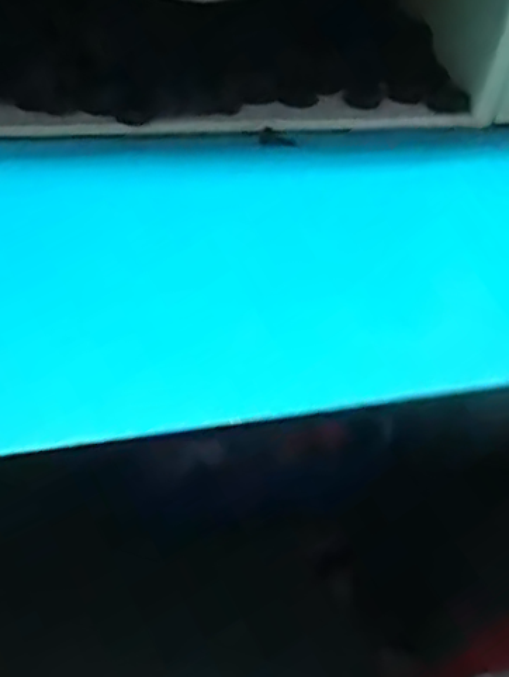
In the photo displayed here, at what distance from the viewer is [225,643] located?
44.50 inches

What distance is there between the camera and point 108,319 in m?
0.730

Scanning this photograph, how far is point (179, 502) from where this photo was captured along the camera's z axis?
109.8 cm

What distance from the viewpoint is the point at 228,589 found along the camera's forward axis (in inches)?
44.81

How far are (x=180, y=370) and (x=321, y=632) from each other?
554 mm

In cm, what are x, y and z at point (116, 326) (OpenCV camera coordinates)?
(-13.0, -1.2, 73.3)

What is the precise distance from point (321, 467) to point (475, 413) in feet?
0.725

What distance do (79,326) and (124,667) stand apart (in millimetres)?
608

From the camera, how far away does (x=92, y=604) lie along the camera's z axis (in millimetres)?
1098

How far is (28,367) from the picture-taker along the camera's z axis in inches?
27.10

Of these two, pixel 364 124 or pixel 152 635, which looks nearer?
pixel 364 124

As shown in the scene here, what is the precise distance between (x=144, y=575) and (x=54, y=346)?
0.517 metres

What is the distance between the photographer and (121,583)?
1.103 meters

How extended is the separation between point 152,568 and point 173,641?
11.0 cm

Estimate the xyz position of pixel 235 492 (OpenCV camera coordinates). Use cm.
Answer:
(-2.8, 21.1, 110.7)

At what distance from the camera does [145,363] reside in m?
0.747

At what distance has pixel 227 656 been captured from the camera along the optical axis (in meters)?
1.134

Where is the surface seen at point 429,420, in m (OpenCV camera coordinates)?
(0.236, 0.110, 1.095)

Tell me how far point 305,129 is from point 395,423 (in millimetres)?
499

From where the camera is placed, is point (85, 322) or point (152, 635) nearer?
point (85, 322)
